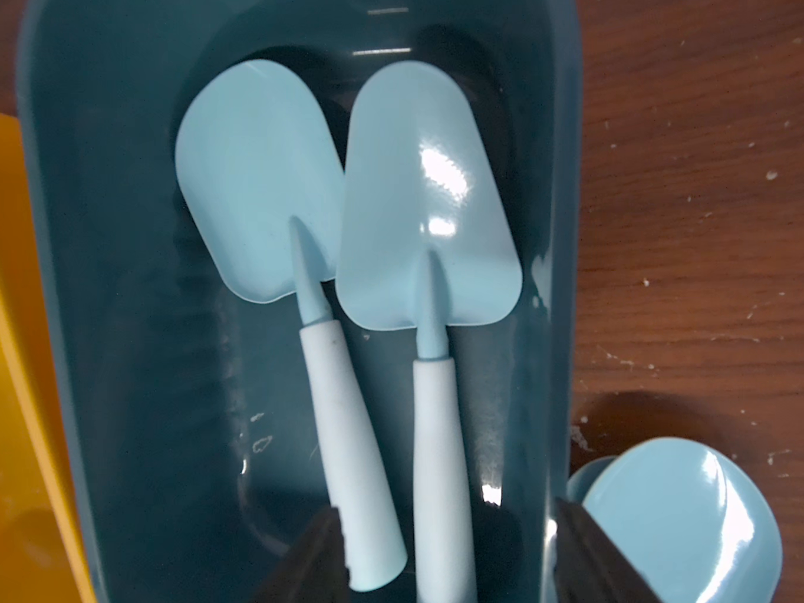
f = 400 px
how much do we translate the arm in the plane normal to the approach direction to target the teal box located at <53, 256>
Roughly is fine.
Roughly 13 cm left and 4 cm up.
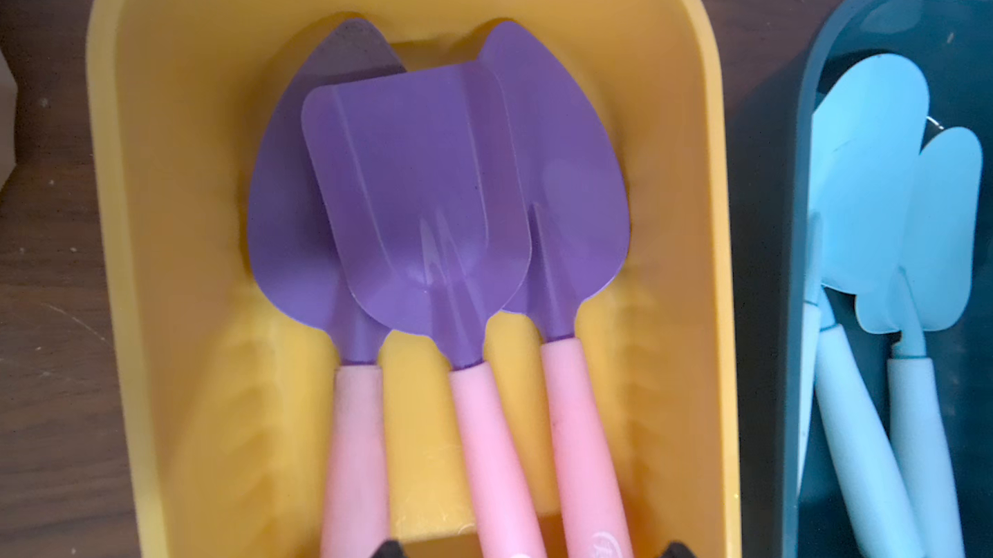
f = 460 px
how much do we translate the arm in the plane normal to the approach direction to target the yellow box located at <187, 124>
Roughly is fine.
Roughly 10 cm left and 6 cm up.
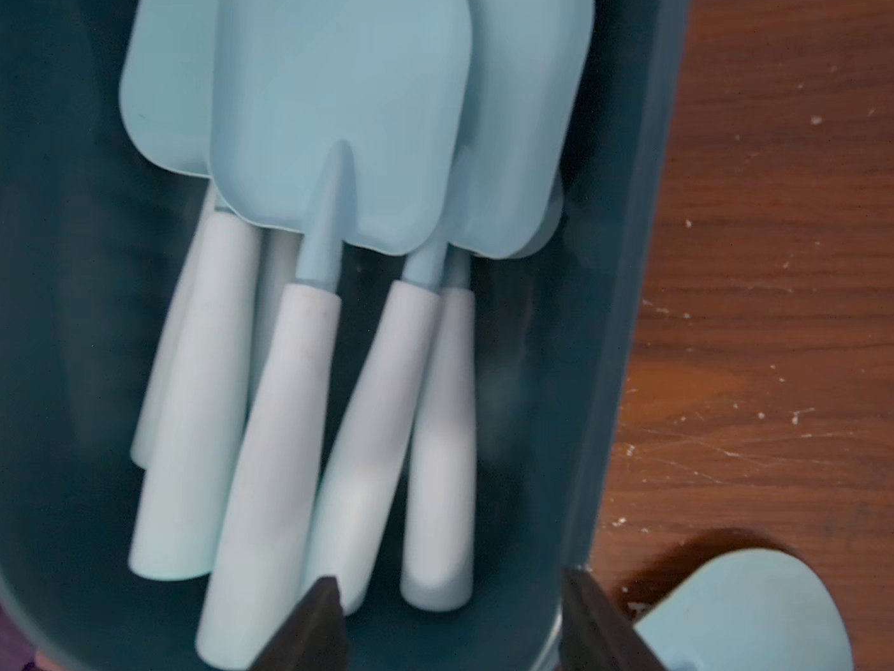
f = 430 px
how much do we translate the arm in the plane normal to the approach direction to target the teal storage box located at <23, 369>
Roughly is fine.
Roughly 12 cm left and 3 cm up.
